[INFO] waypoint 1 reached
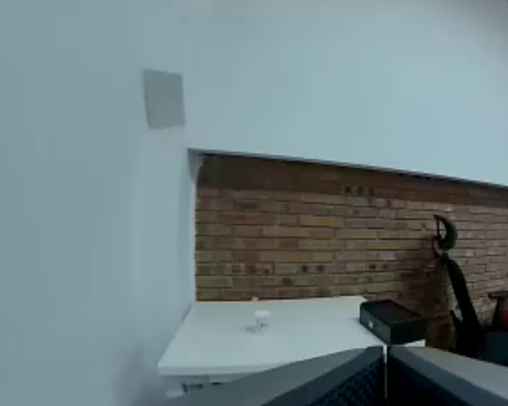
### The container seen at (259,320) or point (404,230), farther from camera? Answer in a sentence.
The more distant is point (404,230).

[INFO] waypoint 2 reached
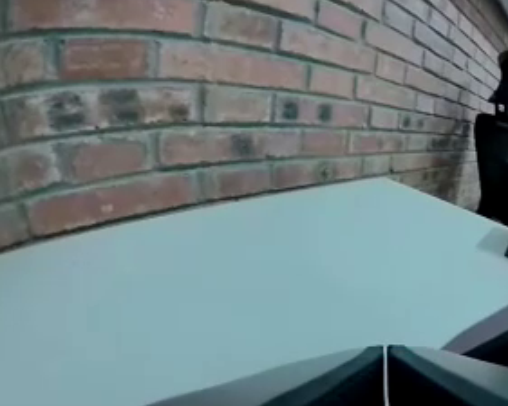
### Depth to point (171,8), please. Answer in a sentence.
It's 0.3 m away.

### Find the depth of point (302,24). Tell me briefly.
Maybe 0.4 m.

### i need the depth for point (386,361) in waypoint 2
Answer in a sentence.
The camera is 0.1 m from point (386,361) in waypoint 2.

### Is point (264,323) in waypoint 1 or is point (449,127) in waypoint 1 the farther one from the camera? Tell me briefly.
Point (449,127) in waypoint 1, I'd say.

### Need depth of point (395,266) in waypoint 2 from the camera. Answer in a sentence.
The camera is 0.3 m from point (395,266) in waypoint 2.

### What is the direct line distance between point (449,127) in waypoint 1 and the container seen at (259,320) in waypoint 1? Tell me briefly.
About 1.4 m apart.

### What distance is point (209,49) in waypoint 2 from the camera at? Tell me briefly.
Depth: 0.4 m.

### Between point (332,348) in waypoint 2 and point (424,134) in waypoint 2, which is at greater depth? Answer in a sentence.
That would be point (424,134) in waypoint 2.

